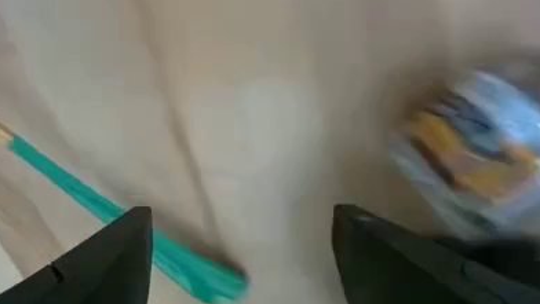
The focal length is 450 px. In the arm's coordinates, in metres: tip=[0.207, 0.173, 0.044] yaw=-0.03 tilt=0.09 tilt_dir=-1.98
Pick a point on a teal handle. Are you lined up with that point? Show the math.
Teal handle: at (68, 183)
Where the gripper would land: (244, 134)
Offset right in the image ≈ -0.065 m
Offset up in the image ≈ -0.019 m
Image right, in the arm's axes = (cos(yaw), sin(yaw)) = (cos(-0.03), sin(-0.03)) = (1.000, -0.030)
Image up, in the arm's axes = (-sin(yaw), cos(yaw)) = (0.030, 1.000)
Move = offset right × image right + offset up × image up = -0.065 × (1.000, -0.030) + (-0.019) × (0.030, 1.000) = (-0.066, -0.017) m
New position = tip + move = (0.207, 0.173) + (-0.066, -0.017) = (0.141, 0.156) m
Length of the move = √((-0.066)² + (-0.017)²) = 0.068 m
Lined up (within 0.02 m)? 0.068 ≥ 0.02, so no
